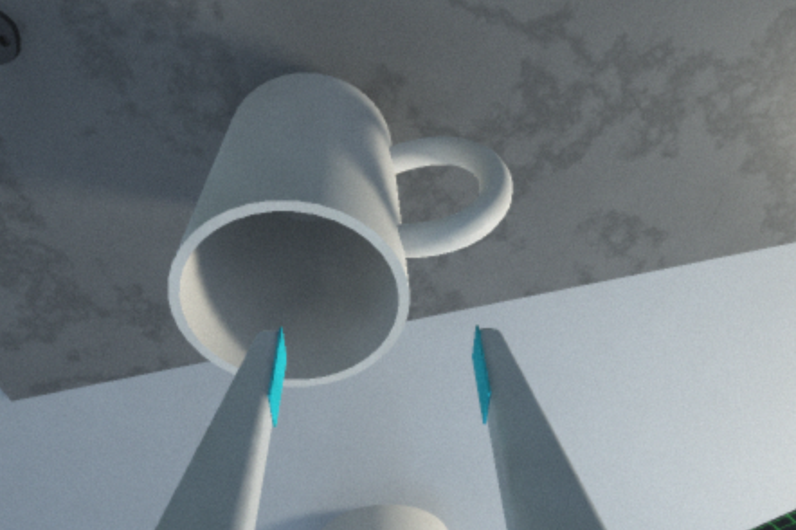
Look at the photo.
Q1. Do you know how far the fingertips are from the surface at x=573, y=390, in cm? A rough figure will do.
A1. 22 cm

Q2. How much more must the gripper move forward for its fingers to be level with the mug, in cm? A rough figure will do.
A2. 8 cm

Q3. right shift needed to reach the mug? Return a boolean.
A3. false

